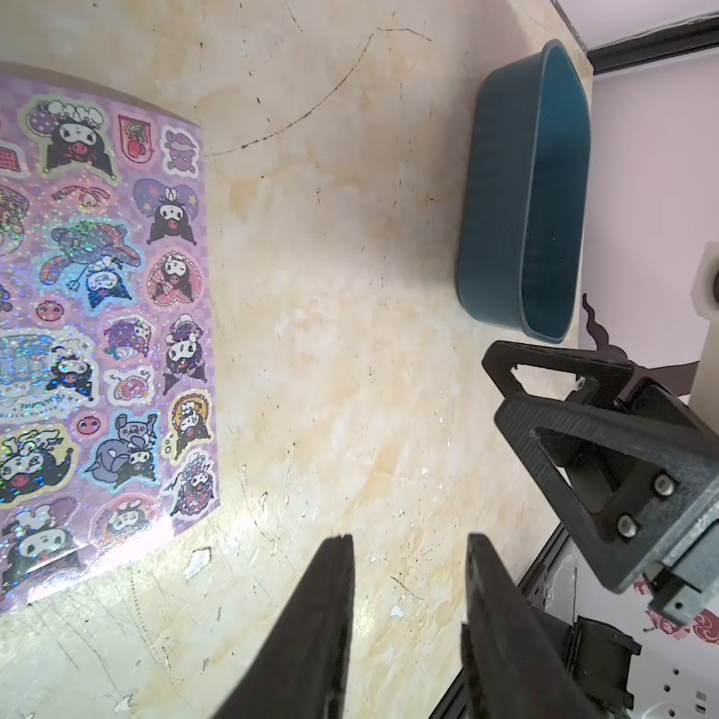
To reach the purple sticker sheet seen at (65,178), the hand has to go left.
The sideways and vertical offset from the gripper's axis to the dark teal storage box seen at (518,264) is 91 mm to the right and 26 mm down.
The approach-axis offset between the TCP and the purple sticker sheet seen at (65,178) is 95 mm.
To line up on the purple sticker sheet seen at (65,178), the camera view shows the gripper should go up.
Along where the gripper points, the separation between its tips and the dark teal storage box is 253 mm.
